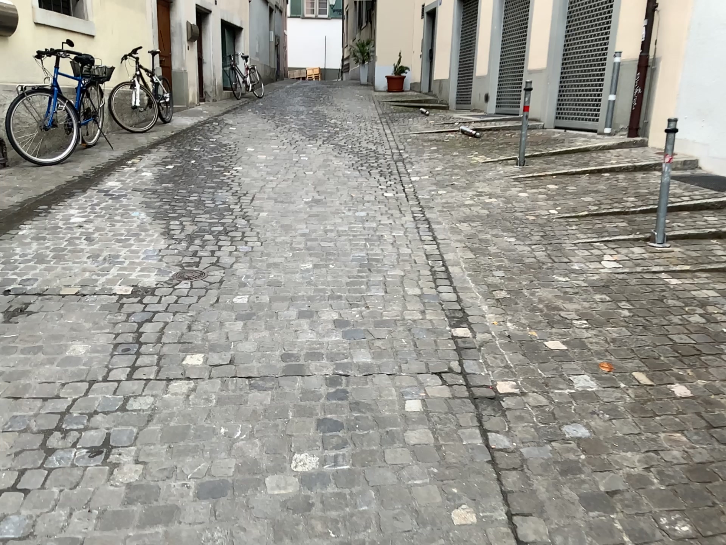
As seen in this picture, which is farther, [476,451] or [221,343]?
[221,343]

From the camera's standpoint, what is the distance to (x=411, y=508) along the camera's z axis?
1.82 metres

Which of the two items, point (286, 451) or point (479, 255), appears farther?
point (479, 255)

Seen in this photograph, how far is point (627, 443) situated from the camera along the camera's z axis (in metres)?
2.13

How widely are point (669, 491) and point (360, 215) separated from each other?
3141mm

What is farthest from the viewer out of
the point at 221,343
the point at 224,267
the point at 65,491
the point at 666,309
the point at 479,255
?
the point at 479,255

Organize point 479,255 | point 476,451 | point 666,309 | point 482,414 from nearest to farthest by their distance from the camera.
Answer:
point 476,451 < point 482,414 < point 666,309 < point 479,255

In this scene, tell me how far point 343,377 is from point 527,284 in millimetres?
1500

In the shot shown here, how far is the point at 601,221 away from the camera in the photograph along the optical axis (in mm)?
4746

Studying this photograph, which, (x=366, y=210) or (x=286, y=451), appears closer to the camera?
(x=286, y=451)

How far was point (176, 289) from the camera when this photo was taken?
10.7 feet

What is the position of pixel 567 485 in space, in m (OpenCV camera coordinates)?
(0.67, 0.68, 1.92)

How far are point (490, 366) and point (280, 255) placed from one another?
5.49 ft

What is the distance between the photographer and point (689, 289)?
348 centimetres

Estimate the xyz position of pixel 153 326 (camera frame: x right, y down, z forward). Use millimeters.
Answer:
(-970, 255, 2869)

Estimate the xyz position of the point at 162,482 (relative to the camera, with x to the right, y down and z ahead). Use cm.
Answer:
(-61, 66, 190)

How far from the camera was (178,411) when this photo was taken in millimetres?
2252

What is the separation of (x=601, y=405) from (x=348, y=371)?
101cm

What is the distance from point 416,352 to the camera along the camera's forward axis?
2.71 meters

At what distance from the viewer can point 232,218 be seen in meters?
4.48

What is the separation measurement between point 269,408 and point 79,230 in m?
2.55

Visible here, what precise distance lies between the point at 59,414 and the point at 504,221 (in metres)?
3.44

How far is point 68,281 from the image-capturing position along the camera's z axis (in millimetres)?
3334
